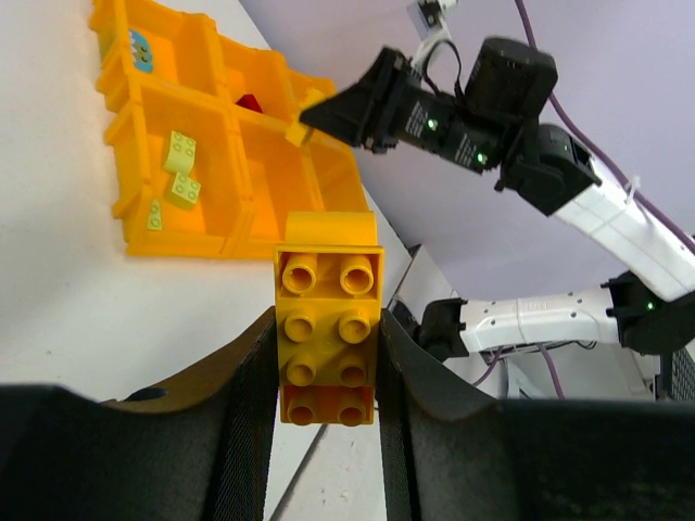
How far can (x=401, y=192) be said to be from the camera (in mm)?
868

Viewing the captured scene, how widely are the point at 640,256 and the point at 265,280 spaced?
44.2cm

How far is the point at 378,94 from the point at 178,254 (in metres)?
0.27

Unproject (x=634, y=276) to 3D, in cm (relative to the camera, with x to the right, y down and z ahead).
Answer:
(35.3, 1.6, 51.4)

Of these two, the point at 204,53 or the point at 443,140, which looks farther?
the point at 204,53

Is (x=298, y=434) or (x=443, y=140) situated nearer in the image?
(x=443, y=140)

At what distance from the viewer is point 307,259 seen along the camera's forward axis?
0.12 metres

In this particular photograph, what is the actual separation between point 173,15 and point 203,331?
0.42 m

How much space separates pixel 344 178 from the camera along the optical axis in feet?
2.28

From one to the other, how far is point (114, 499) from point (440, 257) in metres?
0.91

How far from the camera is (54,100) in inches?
17.39

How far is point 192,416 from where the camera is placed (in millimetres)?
60

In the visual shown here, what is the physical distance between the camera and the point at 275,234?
0.61 meters

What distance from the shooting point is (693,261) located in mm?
441

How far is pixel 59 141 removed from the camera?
43.0 centimetres

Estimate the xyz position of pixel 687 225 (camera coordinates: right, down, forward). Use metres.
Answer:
(0.571, -0.063, 0.701)

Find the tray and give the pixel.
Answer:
(251, 232)

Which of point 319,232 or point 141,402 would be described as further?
point 319,232
